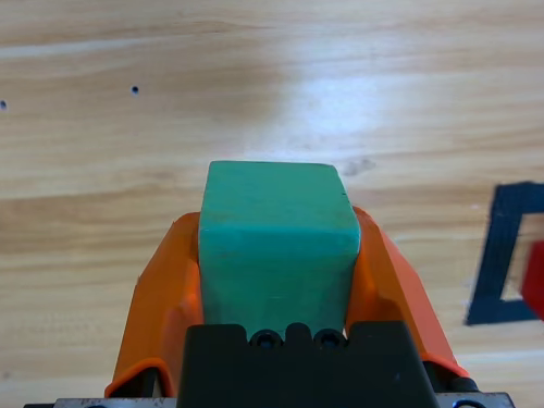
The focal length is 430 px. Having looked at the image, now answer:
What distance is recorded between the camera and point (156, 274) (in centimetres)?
10.6

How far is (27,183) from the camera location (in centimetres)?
22.3

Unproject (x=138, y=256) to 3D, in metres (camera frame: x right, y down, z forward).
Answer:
(-0.079, 0.031, 0.249)

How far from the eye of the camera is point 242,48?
20.1cm

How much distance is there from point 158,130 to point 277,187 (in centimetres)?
11.5

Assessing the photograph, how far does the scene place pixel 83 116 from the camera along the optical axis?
0.209 meters

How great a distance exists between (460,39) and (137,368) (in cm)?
20.3

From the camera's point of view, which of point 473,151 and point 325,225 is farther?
point 473,151

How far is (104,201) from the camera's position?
0.231 meters

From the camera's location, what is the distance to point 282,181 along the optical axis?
0.414 ft

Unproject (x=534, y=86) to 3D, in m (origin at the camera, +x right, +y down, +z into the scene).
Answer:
(0.131, -0.059, 0.220)

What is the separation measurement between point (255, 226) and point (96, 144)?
14.4cm

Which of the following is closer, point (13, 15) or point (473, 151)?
point (13, 15)

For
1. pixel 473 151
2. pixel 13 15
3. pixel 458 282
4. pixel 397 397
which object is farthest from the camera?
pixel 458 282

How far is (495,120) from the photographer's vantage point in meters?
0.227

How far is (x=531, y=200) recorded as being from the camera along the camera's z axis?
0.251m

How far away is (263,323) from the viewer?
0.392ft

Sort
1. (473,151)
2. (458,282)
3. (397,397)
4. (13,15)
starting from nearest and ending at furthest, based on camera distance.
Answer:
(397,397) < (13,15) < (473,151) < (458,282)

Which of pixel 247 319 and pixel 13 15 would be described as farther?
pixel 13 15

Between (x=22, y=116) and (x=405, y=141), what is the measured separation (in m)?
0.197

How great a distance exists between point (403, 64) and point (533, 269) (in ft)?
0.504

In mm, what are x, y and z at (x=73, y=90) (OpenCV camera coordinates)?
(-97, -56, 203)

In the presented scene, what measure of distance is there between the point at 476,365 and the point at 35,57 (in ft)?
1.099
